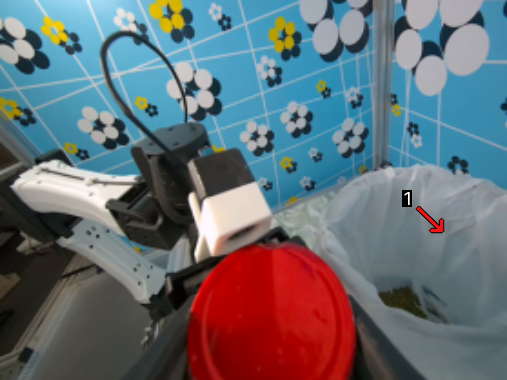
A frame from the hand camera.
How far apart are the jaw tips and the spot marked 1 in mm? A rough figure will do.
379

